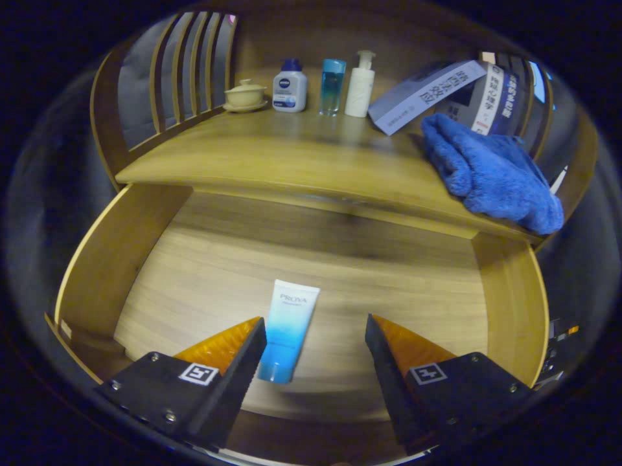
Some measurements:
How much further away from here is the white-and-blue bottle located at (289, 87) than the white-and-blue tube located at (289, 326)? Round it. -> Roughly 0.11 m.
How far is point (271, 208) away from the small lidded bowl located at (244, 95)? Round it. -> Roughly 0.26 m.
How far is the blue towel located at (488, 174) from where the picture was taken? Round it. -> Roughly 0.13 m.
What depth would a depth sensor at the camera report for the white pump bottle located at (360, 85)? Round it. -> Roughly 0.29 m.
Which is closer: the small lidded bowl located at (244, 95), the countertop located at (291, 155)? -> The countertop.
